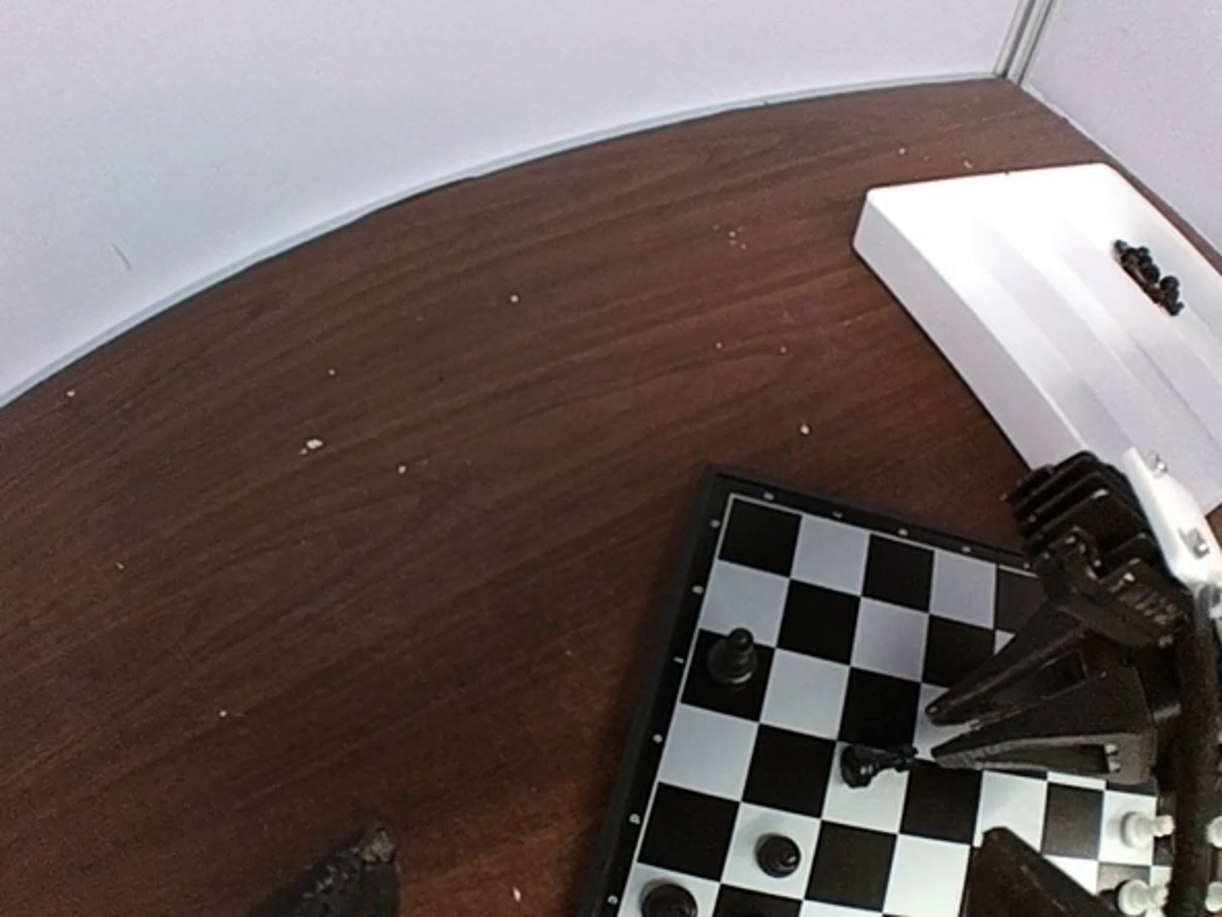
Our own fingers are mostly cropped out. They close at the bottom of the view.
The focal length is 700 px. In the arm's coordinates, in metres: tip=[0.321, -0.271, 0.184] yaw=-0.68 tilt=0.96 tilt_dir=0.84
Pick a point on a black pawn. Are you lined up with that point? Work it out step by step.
Black pawn: pixel (667, 907)
Going straight down, the gripper lands at: (654, 884)
Gap right in the picture ≈ 0.006 m
Gap up in the picture ≈ -0.008 m
Picture right, in the arm's axes = (cos(yaw), sin(yaw)) = (cos(-0.68), sin(-0.68)) = (0.778, -0.629)
Picture up, in the arm's axes = (-sin(yaw), cos(yaw)) = (0.629, 0.778)
Move = gap right × picture right + gap up × picture up = 0.006 × (0.778, -0.629) + (-0.008) × (0.629, 0.778) = (0.000, -0.010) m
Target = tip + move = (0.321, -0.271) + (0.000, -0.010) = (0.321, -0.281) m
Distance to move = √(0.000² + (-0.010)²) = 0.010 m
Lined up (within 0.02 m)? 0.010 < 0.02, so yes
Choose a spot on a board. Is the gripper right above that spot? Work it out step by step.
Board: pixel (870, 610)
Going straight down, the gripper lands at: (654, 884)
Gap right in the picture ≈ 0.089 m
Gap up in the picture ≈ 0.109 m
Picture right, in the arm's axes = (cos(yaw), sin(yaw)) = (cos(-0.68), sin(-0.68)) = (0.778, -0.629)
Picture up, in the arm's axes = (-sin(yaw), cos(yaw)) = (0.629, 0.778)
Move = gap right × picture right + gap up × picture up = 0.089 × (0.778, -0.629) + 0.109 × (0.629, 0.778) = (0.138, 0.029) m
Target = tip + move = (0.321, -0.271) + (0.138, 0.029) = (0.459, -0.242) m
Distance to move = √(0.138² + 0.029²) = 0.141 m
Lined up (within 0.02 m)? 0.141 ≥ 0.02, so no
